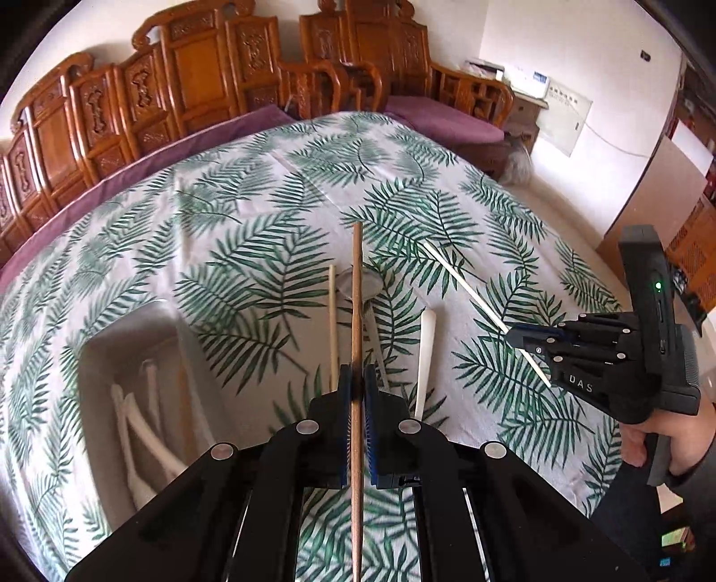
Between point x=452, y=185 and the grey tray at x=130, y=331, the one lying at greater depth is point x=452, y=185.
The grey tray at x=130, y=331 and the dark chopstick at x=357, y=287 are 19.9 centimetres apart.
Along the camera's viewing axis, the dark chopstick at x=357, y=287 is 16.4 centimetres out.
A straight line from point x=407, y=74 to point x=471, y=199 would be 122.6 centimetres long.
The distance between the lens and point x=240, y=81 is 75.9 centimetres.
Checking point x=471, y=199 against point x=407, y=74, the one with less depth is point x=471, y=199.
From point x=452, y=185 to point x=417, y=223 it is 13.0 centimetres.
